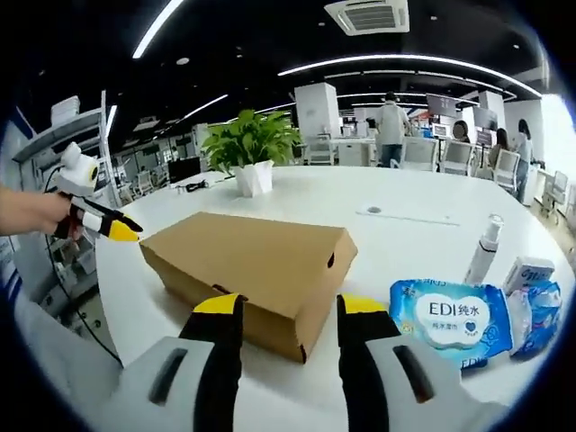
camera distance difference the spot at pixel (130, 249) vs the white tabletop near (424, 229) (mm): 90
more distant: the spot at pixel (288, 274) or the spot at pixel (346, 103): spot at pixel (346, 103)
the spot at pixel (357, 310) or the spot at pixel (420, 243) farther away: spot at pixel (420, 243)
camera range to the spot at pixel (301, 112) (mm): 5158
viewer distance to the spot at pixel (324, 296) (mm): 169
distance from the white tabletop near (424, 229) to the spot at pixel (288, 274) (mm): 357
